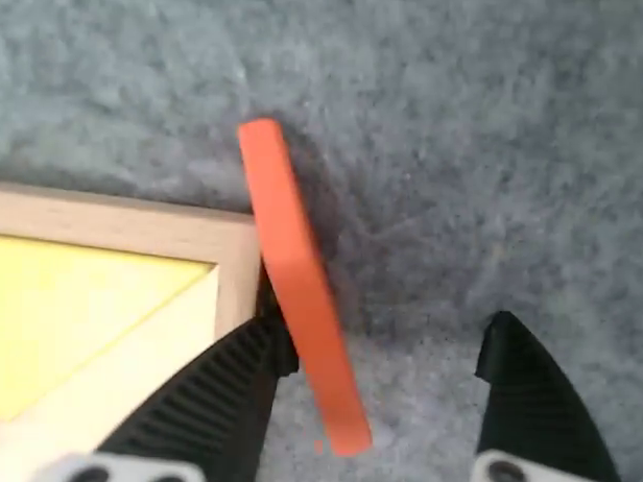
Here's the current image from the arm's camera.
Compute the depth of the spot at pixel x=282, y=473 in camera coordinates.
Options: 133 millimeters | 85 millimeters
-> 133 millimeters
What's the distance to the spot at pixel x=599, y=411 from the camera position?
Options: 124 millimeters | 202 millimeters
-> 124 millimeters
Report the depth value at the spot at pixel x=475, y=183.
Options: 110 millimeters | 273 millimeters | 173 millimeters | 70 millimeters
-> 110 millimeters
Estimate depth: the spot at pixel x=389, y=65.
Options: 54 millimeters | 104 millimeters
-> 104 millimeters
The spot at pixel x=452, y=78 is how far from the camera?
Options: 73 millimeters | 104 millimeters | 51 millimeters
-> 104 millimeters
is the spot at pixel x=304, y=147 further away than 70 millimeters from cam
Options: No | Yes
-> Yes
depth of the spot at pixel x=108, y=29
Options: 207 millimeters | 104 millimeters
-> 104 millimeters
